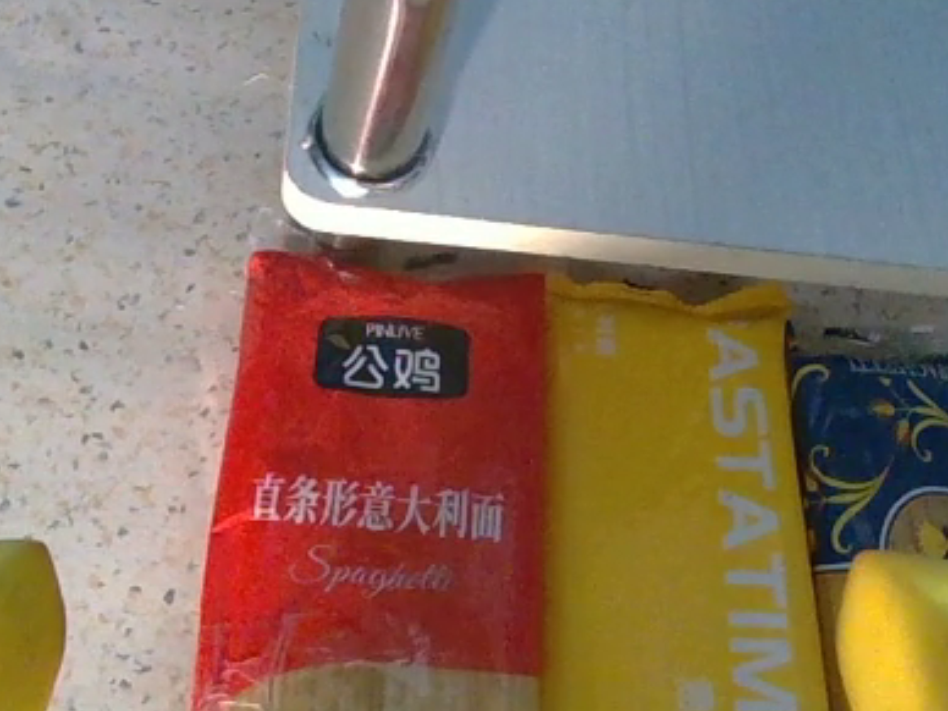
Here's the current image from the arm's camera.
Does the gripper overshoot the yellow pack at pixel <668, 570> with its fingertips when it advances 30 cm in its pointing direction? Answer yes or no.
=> yes
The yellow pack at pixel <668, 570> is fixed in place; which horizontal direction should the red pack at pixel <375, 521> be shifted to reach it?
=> right
